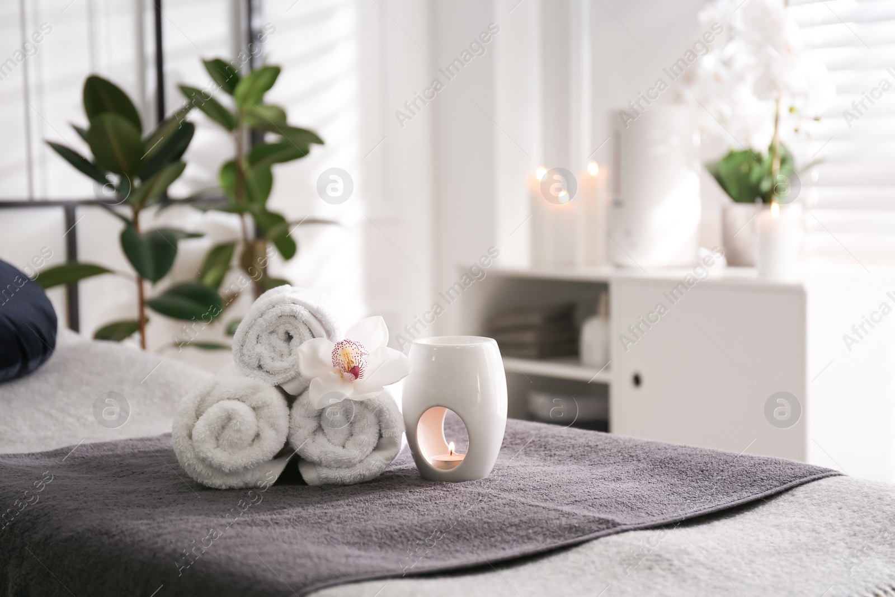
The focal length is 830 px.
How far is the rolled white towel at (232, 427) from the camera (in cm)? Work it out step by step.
Endpoints: (229, 366), (229, 488)
Real span: about 11.9 cm
Apparent span = 488 - 366 = 122 px
Distance from the camera = focal length * real span / apparent span = 830 * 11.9 / 122 = 81.0 cm
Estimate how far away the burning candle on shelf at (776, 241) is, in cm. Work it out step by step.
Endpoints: (778, 205), (778, 280)
Real span: about 16.0 cm
Apparent span = 280 - 205 = 75 px
Distance from the camera = focal length * real span / apparent span = 830 * 16.0 / 75 = 177.1 cm
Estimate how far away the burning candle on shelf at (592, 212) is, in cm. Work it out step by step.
Endpoints: (592, 160), (592, 266)
Real span: about 28.2 cm
Apparent span = 266 - 160 = 106 px
Distance from the camera = focal length * real span / apparent span = 830 * 28.2 / 106 = 220.8 cm
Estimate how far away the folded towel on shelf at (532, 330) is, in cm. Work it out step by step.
Endpoints: (488, 334), (575, 326)
Real span: about 23.5 cm
Apparent span = sqrt((575 - 488)^2 + (334 - 326)^2) = 87 px
Distance from the camera = focal length * real span / apparent span = 830 * 23.5 / 87 = 224.2 cm
